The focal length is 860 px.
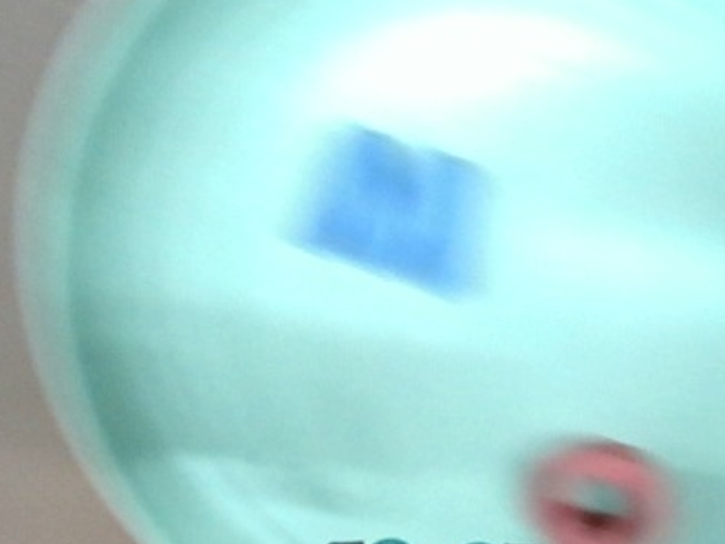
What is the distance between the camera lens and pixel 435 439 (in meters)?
0.214

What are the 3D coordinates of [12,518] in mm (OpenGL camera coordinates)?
(-104, -75, -272)

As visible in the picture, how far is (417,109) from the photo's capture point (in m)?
0.191

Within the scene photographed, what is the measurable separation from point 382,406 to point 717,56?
114 mm

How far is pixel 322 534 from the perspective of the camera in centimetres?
23.1

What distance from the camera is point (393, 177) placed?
0.195 m

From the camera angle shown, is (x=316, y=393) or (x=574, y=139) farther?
(x=316, y=393)

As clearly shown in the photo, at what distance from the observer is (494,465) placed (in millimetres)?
211

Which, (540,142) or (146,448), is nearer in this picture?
(540,142)

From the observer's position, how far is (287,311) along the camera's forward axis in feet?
0.712

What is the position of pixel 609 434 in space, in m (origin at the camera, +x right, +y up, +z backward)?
(0.060, -0.039, -0.199)

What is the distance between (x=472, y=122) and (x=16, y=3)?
0.115 metres

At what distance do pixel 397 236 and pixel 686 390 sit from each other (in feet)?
0.250

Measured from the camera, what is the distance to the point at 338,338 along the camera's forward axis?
215 mm

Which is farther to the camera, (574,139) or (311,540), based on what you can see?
(311,540)

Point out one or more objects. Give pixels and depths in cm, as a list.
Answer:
- plate (723,157): 17.3 cm

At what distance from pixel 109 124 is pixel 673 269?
129 millimetres

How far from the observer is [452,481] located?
21.6 cm
